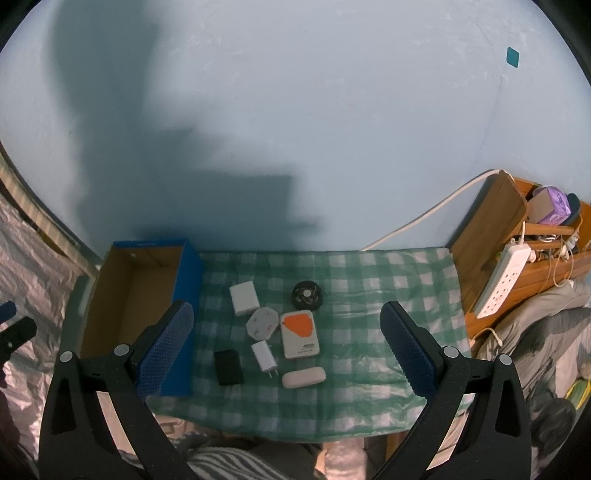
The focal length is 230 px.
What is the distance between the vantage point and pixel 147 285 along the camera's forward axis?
1.633 feet

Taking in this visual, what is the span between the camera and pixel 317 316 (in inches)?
17.14

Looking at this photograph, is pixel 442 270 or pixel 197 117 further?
pixel 442 270

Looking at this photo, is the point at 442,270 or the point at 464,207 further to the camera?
the point at 442,270

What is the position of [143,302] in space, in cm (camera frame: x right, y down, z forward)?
(-35.5, 15.5, 46.7)

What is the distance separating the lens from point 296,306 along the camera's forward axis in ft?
1.450

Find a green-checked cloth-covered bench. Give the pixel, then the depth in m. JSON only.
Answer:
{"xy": [369, 288], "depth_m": 0.460}

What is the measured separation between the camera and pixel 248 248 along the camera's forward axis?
52.9 cm

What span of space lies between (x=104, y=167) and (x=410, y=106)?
0.546 meters

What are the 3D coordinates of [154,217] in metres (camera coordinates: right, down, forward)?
(-0.298, -0.051, 0.453)

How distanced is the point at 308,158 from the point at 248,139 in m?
0.094

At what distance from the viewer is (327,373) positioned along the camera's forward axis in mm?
365

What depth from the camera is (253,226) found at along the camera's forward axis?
1.531 feet

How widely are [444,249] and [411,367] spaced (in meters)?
0.532

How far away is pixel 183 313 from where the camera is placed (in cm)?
9.6

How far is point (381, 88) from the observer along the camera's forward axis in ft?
0.744

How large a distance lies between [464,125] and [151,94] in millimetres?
470

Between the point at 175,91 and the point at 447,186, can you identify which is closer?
the point at 175,91
